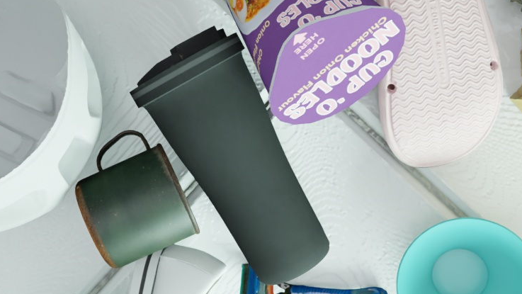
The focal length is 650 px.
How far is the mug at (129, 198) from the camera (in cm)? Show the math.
Opposite edges: (110, 139), (160, 250)
Physical size parallel to the image plane: about 10.4 cm
Apparent size = sqrt((160 - 110)^2 + (250 - 139)^2) = 122 px
Distance = focal length * physical size / apparent size = 650 * 10.4 / 122 = 55.4 cm
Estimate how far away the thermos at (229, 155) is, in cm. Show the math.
Opposite edges: (172, 48), (322, 259)
Physical size parallel to the image plane: about 22.9 cm
Apparent size = sqrt((322 - 172)^2 + (259 - 48)^2) = 259 px
Distance = focal length * physical size / apparent size = 650 * 22.9 / 259 = 57.5 cm
